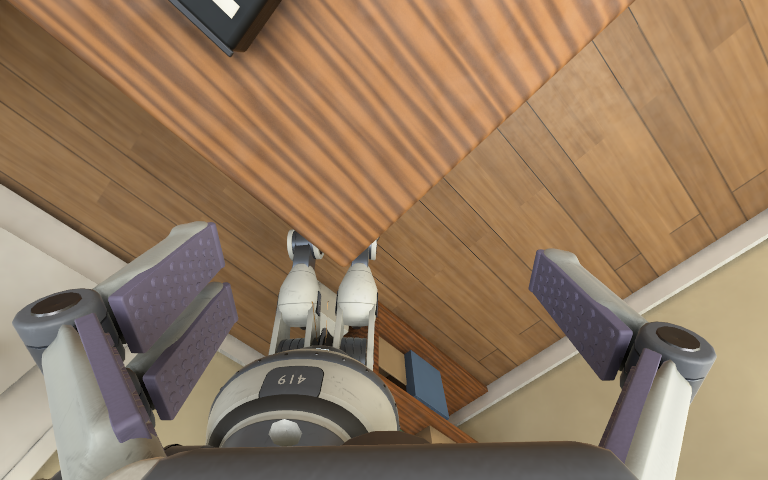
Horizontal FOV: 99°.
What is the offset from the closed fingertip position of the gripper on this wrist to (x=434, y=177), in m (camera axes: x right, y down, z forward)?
(0.074, -0.103, 0.348)

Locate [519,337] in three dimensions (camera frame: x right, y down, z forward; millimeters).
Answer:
(683, 491, 1670)

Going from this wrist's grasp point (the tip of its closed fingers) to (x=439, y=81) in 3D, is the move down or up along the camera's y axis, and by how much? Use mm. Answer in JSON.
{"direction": "up", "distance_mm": 215}

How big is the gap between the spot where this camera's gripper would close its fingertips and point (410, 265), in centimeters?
135.2

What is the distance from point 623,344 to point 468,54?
1.365 feet

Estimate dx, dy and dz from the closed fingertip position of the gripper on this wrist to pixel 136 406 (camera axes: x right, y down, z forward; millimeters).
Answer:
(-38, 14, -80)

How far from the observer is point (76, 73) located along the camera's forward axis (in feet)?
3.686

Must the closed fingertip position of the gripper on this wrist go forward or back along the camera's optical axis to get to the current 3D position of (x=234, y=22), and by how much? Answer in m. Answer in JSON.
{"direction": "forward", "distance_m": 0.220}

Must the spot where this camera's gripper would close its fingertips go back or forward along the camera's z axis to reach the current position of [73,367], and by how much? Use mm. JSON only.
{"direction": "back", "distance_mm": 73}

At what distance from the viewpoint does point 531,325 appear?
64.44 inches

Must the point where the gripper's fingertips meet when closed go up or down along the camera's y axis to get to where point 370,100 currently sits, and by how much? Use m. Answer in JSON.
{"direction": "up", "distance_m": 0.195}

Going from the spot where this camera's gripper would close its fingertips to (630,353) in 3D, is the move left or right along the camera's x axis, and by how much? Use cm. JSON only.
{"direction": "right", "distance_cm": 6.8}

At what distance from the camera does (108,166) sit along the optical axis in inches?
49.77

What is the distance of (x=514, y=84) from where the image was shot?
42.7 cm

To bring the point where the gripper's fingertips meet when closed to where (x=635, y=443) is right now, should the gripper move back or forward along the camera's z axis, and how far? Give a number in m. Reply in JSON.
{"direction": "back", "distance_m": 0.073}

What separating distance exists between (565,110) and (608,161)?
281 mm

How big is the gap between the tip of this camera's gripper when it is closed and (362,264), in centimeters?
77.5

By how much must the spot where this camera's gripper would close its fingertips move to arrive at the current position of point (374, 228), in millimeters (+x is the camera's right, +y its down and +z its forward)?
(-14, -30, 383)

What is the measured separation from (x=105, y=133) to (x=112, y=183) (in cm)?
19.2

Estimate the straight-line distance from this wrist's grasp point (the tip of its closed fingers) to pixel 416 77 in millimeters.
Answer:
366
